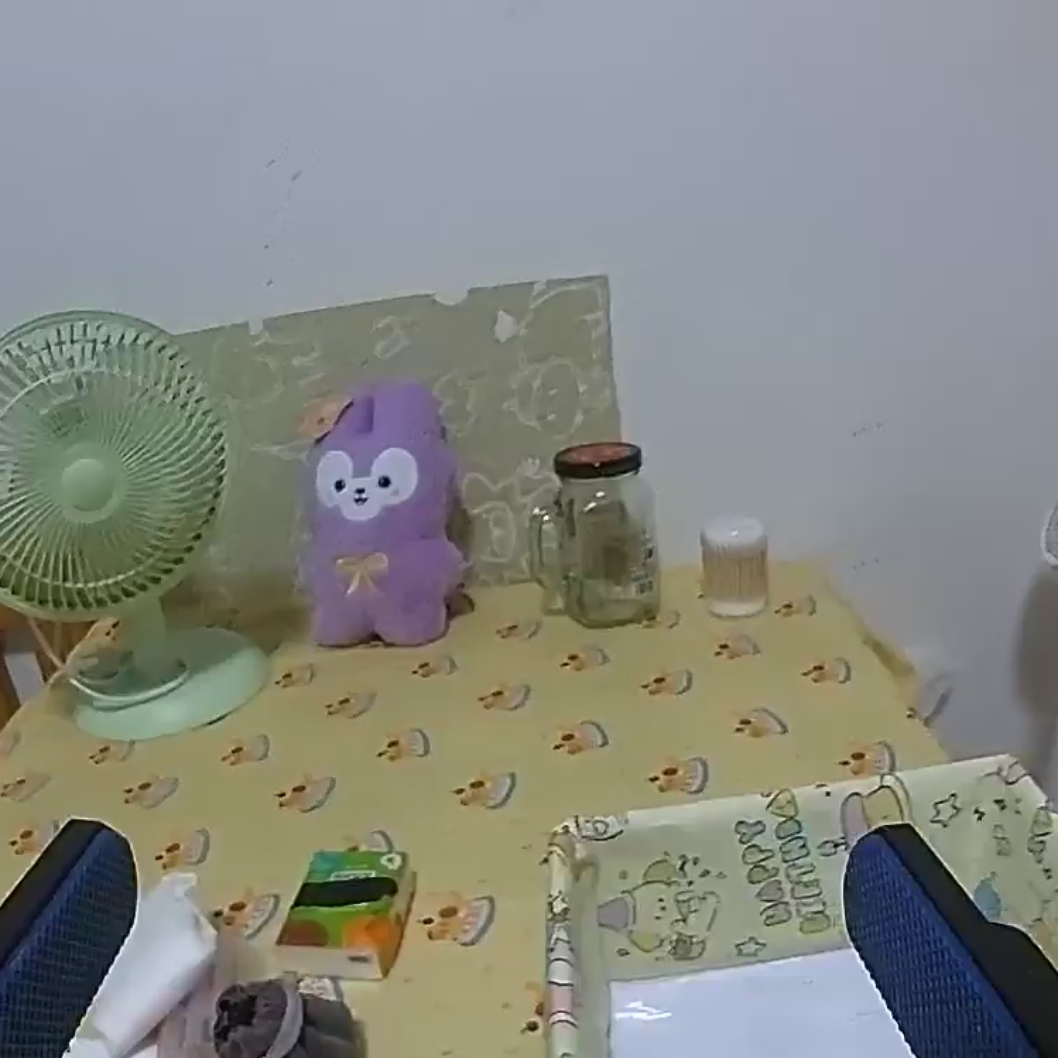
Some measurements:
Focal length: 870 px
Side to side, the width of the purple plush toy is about twelve centimetres.
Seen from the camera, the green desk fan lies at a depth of fifty-two centimetres.
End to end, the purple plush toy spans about twenty-three centimetres.
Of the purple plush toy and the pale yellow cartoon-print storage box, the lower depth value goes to the pale yellow cartoon-print storage box.
